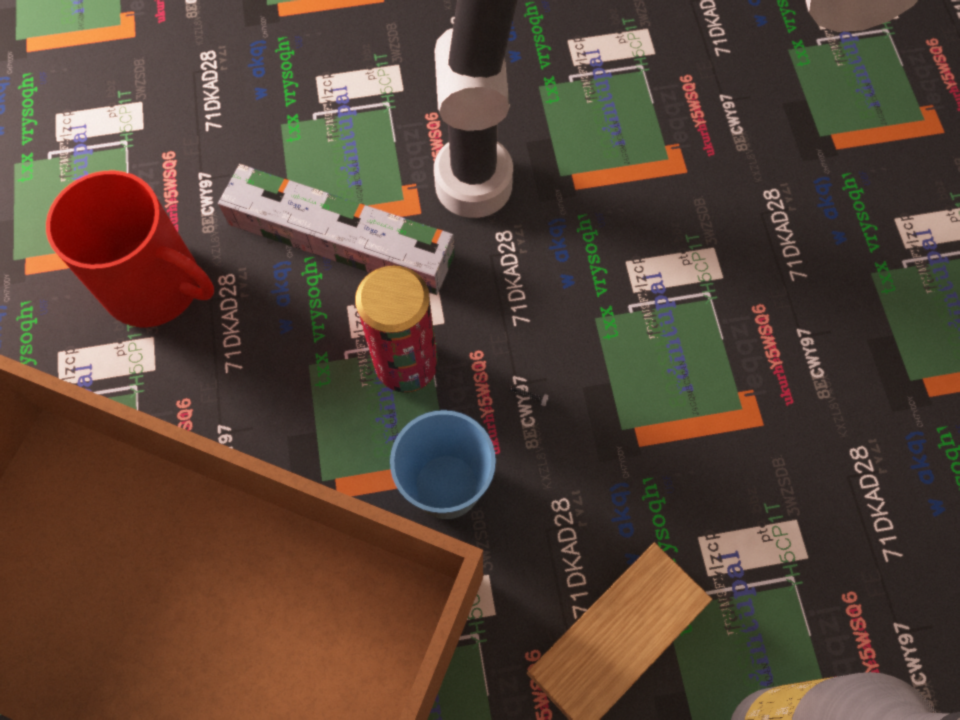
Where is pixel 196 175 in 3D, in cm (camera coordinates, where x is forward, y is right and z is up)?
(86.6, -26.2, 17.0)

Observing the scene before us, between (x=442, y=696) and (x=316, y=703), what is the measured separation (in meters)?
0.093

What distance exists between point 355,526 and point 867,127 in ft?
1.976

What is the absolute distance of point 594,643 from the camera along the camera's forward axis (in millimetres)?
681

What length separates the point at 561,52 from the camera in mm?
916

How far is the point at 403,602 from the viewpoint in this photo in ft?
2.359

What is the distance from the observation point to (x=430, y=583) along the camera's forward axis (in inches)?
28.52

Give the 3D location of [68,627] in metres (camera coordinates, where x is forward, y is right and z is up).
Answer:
(0.713, -0.313, -0.204)

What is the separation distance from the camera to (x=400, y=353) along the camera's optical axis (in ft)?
2.303

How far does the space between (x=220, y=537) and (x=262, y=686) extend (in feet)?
0.390

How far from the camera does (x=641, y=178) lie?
33.96 inches

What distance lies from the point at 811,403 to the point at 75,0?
80.7 cm

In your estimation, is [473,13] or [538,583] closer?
[473,13]

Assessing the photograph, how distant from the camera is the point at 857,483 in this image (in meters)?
0.755

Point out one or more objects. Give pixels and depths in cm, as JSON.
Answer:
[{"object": "mug", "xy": [113, 231], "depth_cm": 80.6}, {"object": "block", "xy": [619, 636], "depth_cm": 68.3}]

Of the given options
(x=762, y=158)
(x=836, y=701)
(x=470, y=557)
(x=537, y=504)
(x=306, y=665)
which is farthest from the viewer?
(x=762, y=158)

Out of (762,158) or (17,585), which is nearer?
(17,585)

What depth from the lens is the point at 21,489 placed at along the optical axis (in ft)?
2.472
